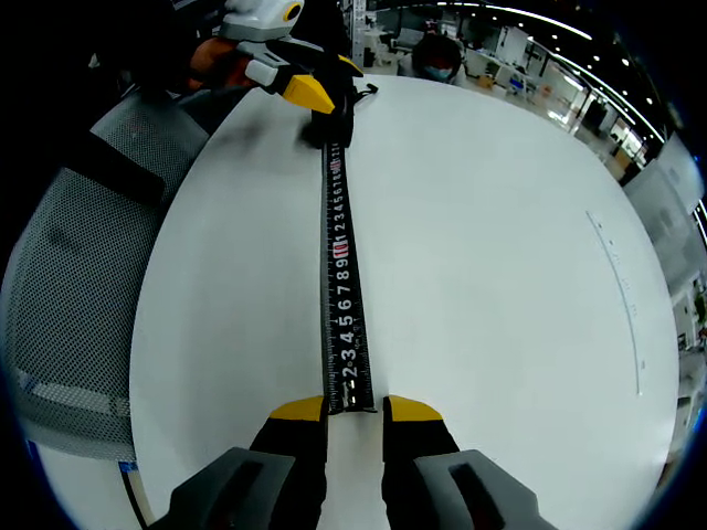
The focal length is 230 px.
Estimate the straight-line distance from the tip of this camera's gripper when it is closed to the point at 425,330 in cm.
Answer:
5.7

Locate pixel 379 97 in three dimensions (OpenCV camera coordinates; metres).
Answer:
(0.039, -0.301, 0.293)

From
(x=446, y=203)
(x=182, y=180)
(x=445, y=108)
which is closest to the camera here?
(x=446, y=203)

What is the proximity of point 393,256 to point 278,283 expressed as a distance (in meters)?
0.086

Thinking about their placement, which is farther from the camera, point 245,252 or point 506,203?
point 506,203

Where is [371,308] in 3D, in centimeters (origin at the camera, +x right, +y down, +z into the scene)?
(1.1, 1.7, 15.4)

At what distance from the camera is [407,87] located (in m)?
0.327

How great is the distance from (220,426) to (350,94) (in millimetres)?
317

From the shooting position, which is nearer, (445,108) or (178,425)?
(178,425)

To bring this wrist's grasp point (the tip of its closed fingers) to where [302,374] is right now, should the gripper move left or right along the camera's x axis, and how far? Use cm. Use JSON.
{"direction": "left", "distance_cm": 3.7}

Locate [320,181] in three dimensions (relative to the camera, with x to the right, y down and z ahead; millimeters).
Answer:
(-32, -94, 204)

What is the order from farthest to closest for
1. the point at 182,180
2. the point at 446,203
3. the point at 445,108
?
the point at 445,108
the point at 182,180
the point at 446,203

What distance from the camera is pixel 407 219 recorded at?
18.6cm

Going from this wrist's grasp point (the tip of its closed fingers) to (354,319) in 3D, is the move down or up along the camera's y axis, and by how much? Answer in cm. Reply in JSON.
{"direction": "up", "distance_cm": 4.1}

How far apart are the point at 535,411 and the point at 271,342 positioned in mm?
207

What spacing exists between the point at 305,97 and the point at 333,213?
108 millimetres

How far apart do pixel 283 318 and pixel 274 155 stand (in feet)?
0.618

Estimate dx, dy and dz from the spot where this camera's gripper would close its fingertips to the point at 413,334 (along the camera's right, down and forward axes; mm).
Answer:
(34, -28, 23)

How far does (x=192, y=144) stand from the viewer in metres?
0.249

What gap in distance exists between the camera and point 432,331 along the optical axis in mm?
149

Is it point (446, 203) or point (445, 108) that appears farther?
point (445, 108)

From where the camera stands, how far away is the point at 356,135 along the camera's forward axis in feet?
0.777

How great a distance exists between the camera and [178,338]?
0.139 m

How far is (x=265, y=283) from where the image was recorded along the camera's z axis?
0.526 ft

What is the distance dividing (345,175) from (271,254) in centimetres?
9.4

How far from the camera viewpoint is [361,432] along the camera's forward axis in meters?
0.121

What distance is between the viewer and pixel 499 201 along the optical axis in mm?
203
